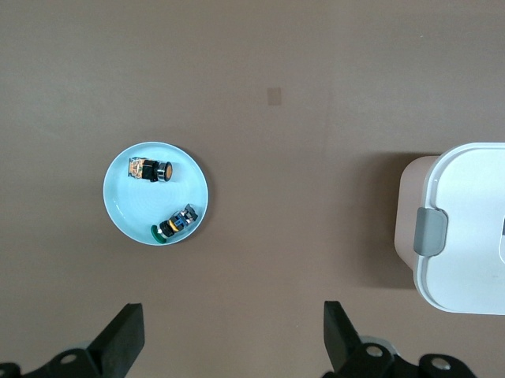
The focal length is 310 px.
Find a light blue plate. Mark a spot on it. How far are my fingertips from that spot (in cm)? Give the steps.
Where the fingertips would meet: pixel (235, 307), depth ≈ 16.4 cm
Light blue plate: pixel (137, 204), depth ≈ 55.4 cm
Forward = object depth - fingertip depth = 55.4 - 16.4 = 39.0 cm
Right of the fingertips ≈ -20.2 cm
Down from the fingertips ≈ -4.0 cm
Distance = √(forward² + right² + down²) = √(39.0² + (-20.2)² + (-4.0)²) = 44.1 cm
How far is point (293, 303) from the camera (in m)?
0.584
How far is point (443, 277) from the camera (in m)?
0.411
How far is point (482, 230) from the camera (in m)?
0.401
